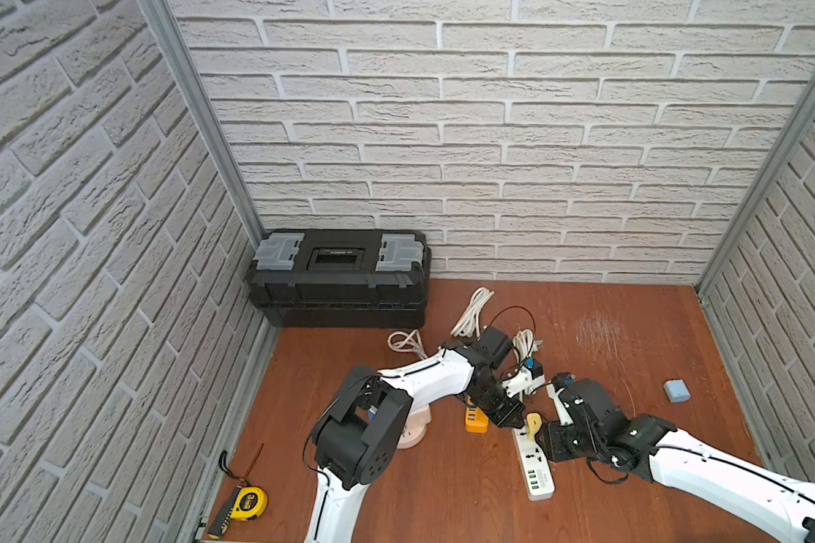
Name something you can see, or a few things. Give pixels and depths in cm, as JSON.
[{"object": "yellow tape measure", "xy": [245, 503], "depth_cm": 83.6}, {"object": "black plastic toolbox", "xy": [296, 278], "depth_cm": 100.5}]
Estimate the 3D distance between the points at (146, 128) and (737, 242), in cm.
127.2
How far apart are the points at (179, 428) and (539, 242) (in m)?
0.908
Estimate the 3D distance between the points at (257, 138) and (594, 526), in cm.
104.9
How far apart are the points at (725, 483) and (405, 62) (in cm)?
85.4
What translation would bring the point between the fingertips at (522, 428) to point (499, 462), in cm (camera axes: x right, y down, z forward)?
-4.9, 6.9, -0.9
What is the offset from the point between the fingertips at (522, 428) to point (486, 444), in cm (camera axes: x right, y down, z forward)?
-7.5, 3.8, 1.7
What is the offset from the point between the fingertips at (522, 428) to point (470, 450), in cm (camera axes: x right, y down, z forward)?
-10.9, 4.8, 0.5
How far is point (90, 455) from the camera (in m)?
0.645
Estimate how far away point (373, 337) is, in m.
1.098
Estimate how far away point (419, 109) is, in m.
0.901
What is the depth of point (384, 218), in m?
1.114
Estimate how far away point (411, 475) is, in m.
0.901
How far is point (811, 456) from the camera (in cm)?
87.6
